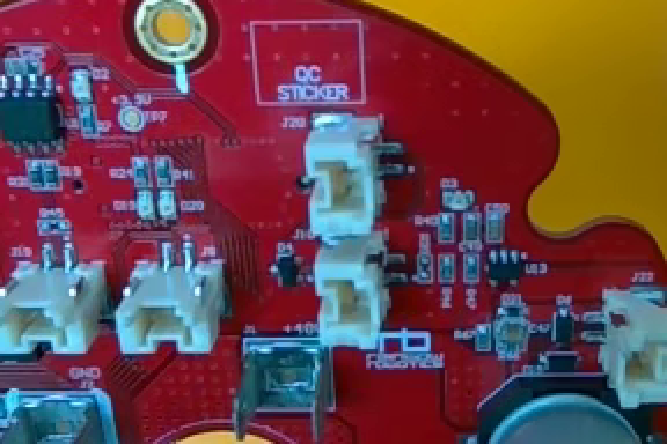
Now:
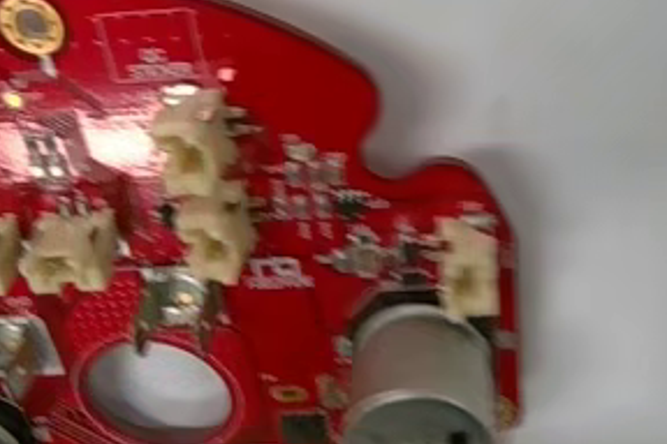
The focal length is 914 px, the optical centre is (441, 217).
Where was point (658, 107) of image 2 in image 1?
out of view
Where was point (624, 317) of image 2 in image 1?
out of view
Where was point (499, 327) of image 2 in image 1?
on the gripper
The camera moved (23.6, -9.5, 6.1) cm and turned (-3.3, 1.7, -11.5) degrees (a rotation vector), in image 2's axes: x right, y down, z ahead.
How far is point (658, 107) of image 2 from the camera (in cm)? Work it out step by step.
Match in image 1: out of view, so can't triangulate
Depth by eye ≈ 10.7 cm
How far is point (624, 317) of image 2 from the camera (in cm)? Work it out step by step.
Match in image 1: out of view, so can't triangulate
Depth by eye ≈ 11.8 cm
